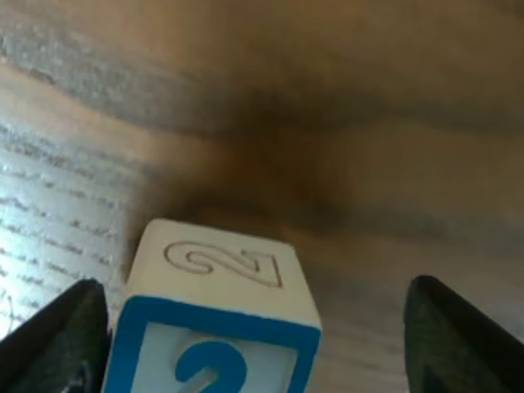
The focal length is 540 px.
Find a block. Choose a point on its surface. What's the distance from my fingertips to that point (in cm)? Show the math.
Where the fingertips would meet: at (248, 320), depth ≈ 9.5 cm
Block: at (215, 342), depth ≈ 7.7 cm
Ahead = object depth - fingertip depth = 7.7 - 9.5 = -1.8 cm
Right of the fingertips ≈ -0.5 cm
Down from the fingertips ≈ -0.3 cm
Distance = √(ahead² + right² + down²) = √((-1.8)² + (-0.5)² + (-0.3)²) = 1.9 cm
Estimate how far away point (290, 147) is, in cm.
10.3
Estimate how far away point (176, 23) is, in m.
0.098
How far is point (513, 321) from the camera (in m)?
0.112
